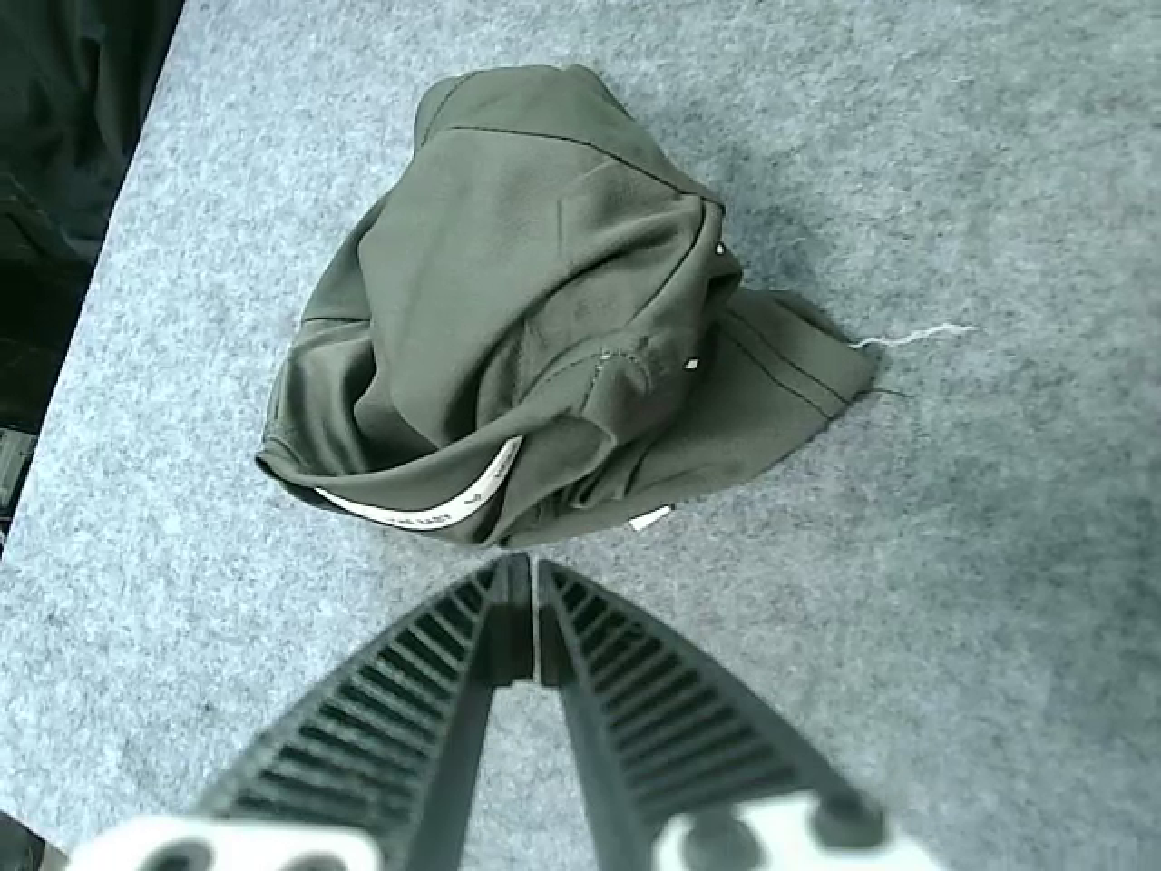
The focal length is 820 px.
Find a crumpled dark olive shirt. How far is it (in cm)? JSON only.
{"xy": [526, 325], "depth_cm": 20.2}
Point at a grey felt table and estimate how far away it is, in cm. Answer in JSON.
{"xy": [1016, 543], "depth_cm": 21.0}
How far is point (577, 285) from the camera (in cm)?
19.5
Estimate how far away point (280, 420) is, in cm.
26.2
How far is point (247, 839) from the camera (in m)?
0.075
